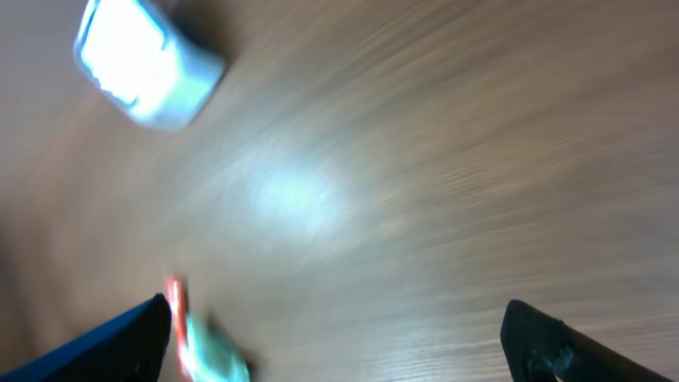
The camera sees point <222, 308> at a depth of 47 cm.
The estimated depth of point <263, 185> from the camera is 40 cm.
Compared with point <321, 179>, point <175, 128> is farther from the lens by 9 cm.
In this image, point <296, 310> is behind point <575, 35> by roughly 16 cm.
